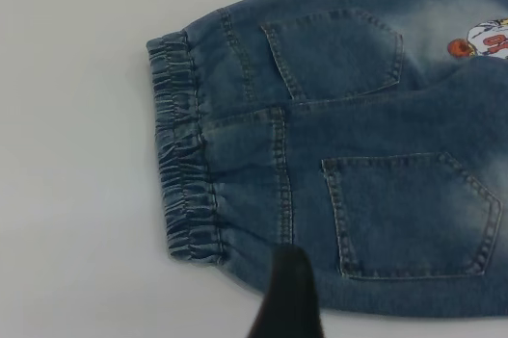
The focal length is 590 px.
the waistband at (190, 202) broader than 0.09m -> no
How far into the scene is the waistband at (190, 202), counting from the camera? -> 48.7cm
